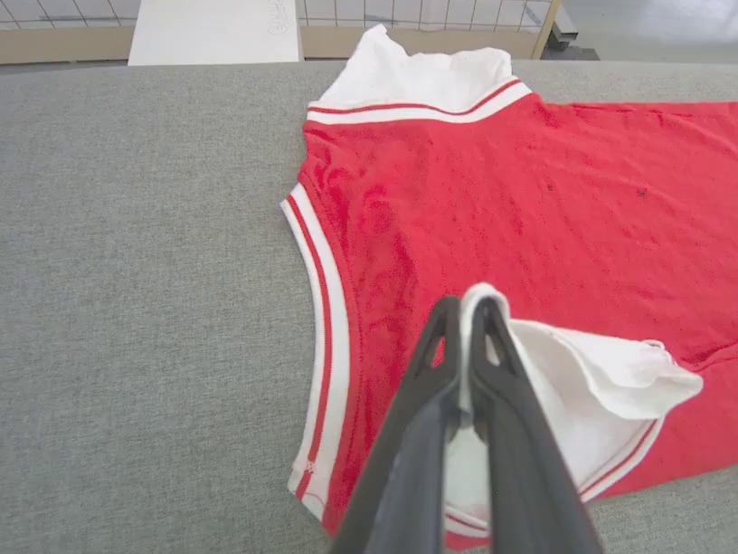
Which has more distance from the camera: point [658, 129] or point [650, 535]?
point [658, 129]
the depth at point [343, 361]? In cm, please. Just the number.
21.4
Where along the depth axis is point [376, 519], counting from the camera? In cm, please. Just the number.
5.6
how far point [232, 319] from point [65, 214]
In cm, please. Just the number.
11.3
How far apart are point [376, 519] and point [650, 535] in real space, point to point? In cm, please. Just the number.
19.9
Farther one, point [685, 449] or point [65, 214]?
point [65, 214]
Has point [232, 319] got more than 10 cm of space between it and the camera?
Yes
